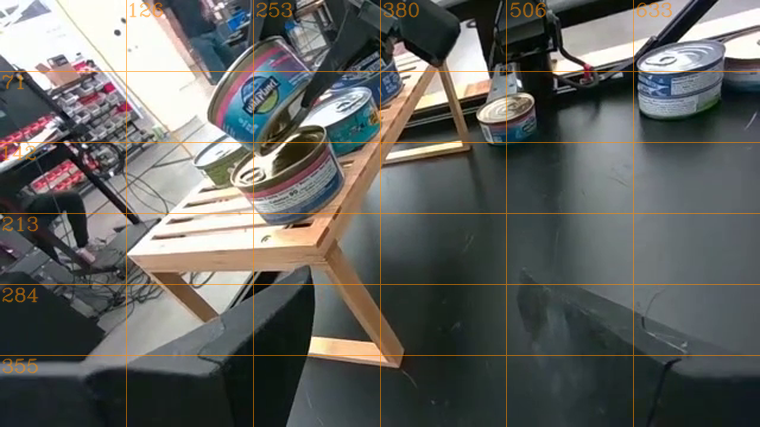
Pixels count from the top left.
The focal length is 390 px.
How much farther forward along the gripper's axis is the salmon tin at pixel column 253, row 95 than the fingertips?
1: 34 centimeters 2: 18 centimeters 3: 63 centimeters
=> 2
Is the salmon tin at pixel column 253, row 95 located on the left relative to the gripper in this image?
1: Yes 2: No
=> 1
